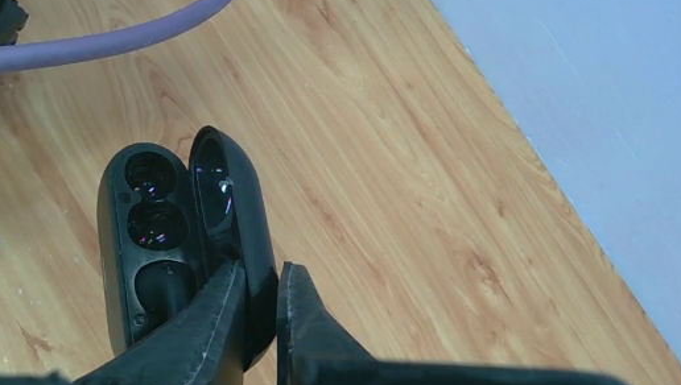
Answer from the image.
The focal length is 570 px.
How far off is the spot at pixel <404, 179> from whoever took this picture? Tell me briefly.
Around 53.0 centimeters.
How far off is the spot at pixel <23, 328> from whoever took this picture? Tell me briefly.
Around 34.2 centimeters.
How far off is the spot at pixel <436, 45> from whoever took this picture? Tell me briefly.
Around 61.2 centimeters.
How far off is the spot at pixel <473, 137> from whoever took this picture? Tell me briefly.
Around 58.8 centimeters.
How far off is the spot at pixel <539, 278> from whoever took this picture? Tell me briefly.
Around 56.1 centimeters.
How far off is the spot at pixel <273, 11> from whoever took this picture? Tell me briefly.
Around 53.0 centimeters.
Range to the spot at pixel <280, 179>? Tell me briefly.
47.0 centimeters.
